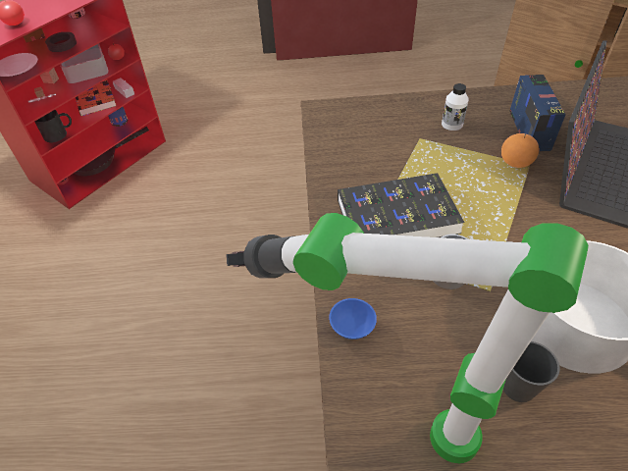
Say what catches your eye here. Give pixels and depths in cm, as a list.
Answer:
- bowl (352,318): 97.8 cm
- bottle (455,108): 129.7 cm
- book (402,207): 111.9 cm
- laptop (625,170): 120.8 cm

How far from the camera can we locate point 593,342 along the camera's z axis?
83.1 cm

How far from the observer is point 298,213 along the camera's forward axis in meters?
2.022

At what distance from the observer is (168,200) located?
2.094m

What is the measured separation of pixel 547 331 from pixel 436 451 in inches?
10.75

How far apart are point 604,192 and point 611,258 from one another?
0.907 feet

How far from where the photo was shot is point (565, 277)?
1.484 feet

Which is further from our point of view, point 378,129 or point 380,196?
point 378,129

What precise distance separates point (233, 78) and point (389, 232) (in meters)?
1.892

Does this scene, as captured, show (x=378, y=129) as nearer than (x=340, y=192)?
No

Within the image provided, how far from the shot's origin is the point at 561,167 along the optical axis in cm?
124.1

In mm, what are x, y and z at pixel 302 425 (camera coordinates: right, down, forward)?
(-33, 539, 1468)

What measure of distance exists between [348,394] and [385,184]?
1.601 feet

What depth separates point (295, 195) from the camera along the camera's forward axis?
6.850 feet

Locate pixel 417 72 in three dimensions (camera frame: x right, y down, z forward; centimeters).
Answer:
(52.1, -82.7, 265.2)

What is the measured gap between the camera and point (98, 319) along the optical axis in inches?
67.75

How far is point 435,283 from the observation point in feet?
3.370

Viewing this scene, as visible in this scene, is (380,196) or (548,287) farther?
(380,196)
